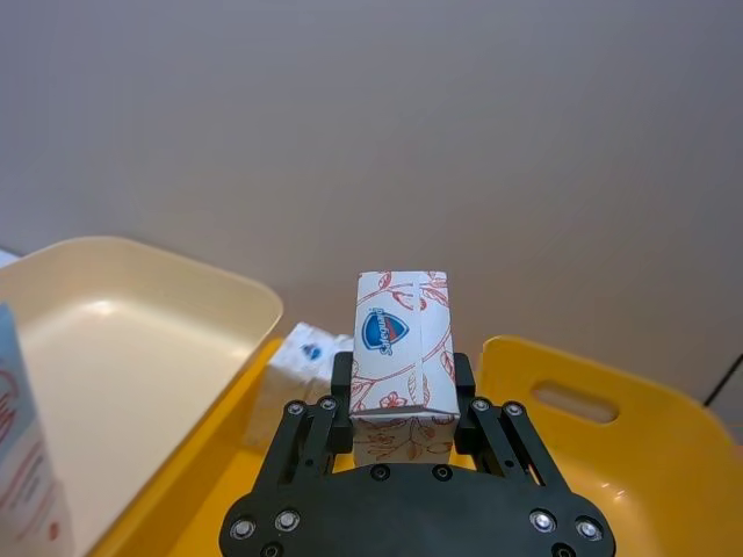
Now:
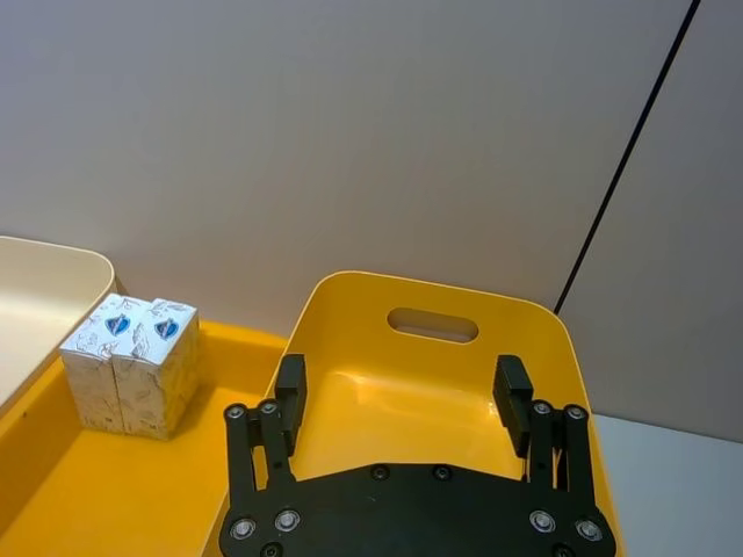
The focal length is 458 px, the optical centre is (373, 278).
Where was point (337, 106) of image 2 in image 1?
[543, 192]
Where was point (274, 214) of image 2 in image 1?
[451, 276]
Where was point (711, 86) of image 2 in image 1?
out of view
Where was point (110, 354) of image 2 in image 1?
[311, 377]
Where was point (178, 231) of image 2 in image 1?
[351, 278]
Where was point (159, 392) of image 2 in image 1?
hidden
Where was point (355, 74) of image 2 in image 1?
[568, 170]
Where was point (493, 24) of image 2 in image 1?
[703, 147]
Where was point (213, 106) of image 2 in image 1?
[429, 177]
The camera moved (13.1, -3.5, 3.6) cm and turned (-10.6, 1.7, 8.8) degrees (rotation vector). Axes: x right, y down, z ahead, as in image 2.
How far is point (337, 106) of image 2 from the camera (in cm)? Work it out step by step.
In image 1: (543, 192)
Lens distortion: small
Without the rotation = (543, 192) rotated by (10.6, -1.7, -8.8) degrees = (515, 76)
Disparity in x = 515 - 337 = 178 px
Pixels from centre = 515 - 373 = 142 px
Depth = (focal length * move right - pixels from centre * move ahead) / disparity = (458 * 13.1 - 142 * 3.6) / 178 = (5999.8 - 511.2) / 178 = 5488.6 / 178 = 30.8 cm
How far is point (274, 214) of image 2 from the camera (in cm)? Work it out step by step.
In image 1: (451, 276)
Lens distortion: small
Without the rotation = (451, 276) rotated by (10.6, -1.7, -8.8) degrees = (431, 180)
Disparity in x = 431 - 274 = 157 px
Pixels from centre = 431 - 373 = 58 px
Depth = (focal length * move right - pixels from centre * move ahead) / disparity = (458 * 13.1 - 58 * 3.6) / 157 = (5999.8 - 208.8) / 157 = 5791 / 157 = 36.9 cm
